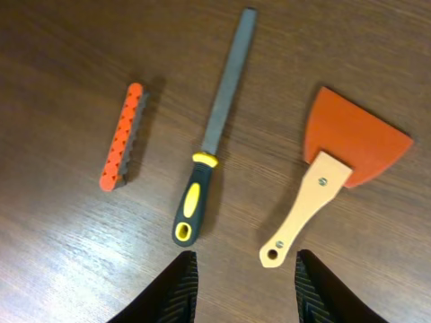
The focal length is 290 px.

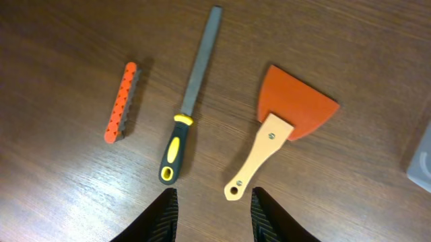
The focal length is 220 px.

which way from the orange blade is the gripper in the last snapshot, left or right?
Left
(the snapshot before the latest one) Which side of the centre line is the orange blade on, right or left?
Right
